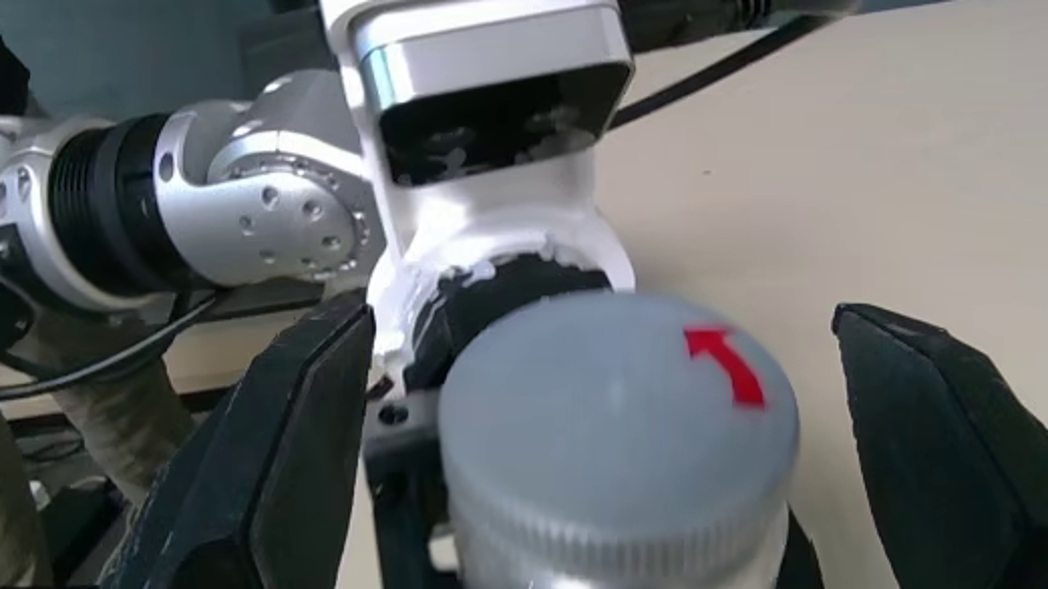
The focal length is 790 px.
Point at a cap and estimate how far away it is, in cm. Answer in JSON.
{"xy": [614, 397], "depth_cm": 10.7}
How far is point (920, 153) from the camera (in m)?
0.491
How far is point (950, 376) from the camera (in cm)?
9.4
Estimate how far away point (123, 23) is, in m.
1.003
